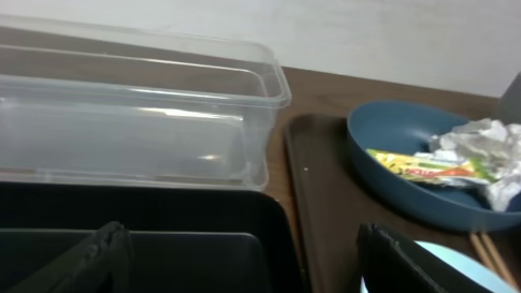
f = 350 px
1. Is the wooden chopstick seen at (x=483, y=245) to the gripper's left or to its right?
right
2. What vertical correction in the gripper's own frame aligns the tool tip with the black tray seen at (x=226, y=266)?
down 6 in
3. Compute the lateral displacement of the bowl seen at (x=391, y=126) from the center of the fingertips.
right 8 in
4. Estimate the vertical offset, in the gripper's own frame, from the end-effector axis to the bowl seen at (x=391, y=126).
down 5 in
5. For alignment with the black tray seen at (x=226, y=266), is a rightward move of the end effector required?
no
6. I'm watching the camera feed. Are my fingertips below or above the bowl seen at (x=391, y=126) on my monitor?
below
